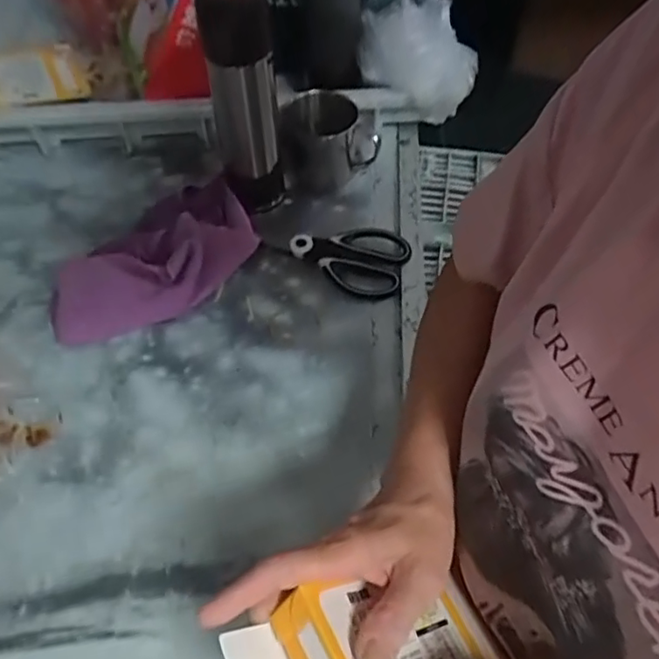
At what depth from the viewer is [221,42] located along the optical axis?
1.702ft

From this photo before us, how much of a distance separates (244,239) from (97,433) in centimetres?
23.7

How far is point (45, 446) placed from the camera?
0.49 metres

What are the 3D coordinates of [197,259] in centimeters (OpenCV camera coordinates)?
(-13.1, -7.0, 57.3)

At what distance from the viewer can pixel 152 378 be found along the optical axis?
534 mm

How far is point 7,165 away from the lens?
29.13 inches

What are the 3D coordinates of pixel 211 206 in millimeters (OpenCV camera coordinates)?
(-135, -139, 654)

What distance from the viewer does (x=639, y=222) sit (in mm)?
254

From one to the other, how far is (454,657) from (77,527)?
11.89 inches

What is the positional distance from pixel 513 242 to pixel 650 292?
0.12 metres

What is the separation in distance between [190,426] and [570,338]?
335mm

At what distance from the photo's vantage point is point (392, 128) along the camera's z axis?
71.8 cm

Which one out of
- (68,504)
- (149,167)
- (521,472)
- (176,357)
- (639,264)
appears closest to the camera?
(639,264)

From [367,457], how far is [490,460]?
172mm

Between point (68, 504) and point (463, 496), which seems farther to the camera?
point (68, 504)

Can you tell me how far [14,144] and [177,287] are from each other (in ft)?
1.21

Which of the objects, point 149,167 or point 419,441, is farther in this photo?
point 149,167

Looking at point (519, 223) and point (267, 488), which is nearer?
point (519, 223)

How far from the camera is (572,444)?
277 mm

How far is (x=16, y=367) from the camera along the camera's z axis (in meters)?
0.53

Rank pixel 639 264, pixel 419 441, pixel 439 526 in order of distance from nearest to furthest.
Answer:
pixel 639 264 < pixel 439 526 < pixel 419 441

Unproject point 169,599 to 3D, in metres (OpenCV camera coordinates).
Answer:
(-0.116, 0.197, 0.420)

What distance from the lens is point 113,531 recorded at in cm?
45.2
